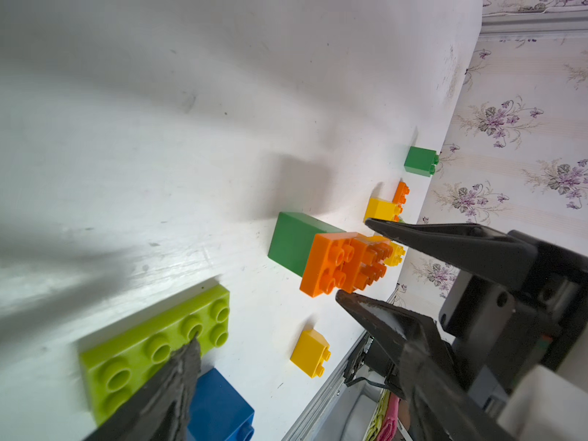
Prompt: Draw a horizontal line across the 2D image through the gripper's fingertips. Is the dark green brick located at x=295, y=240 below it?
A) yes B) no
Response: B) no

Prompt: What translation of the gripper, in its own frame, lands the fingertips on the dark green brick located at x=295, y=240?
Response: 3 mm to the left, 2 mm up, 76 mm forward.

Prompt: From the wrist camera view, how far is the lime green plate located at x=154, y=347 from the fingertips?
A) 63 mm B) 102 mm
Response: A) 63 mm

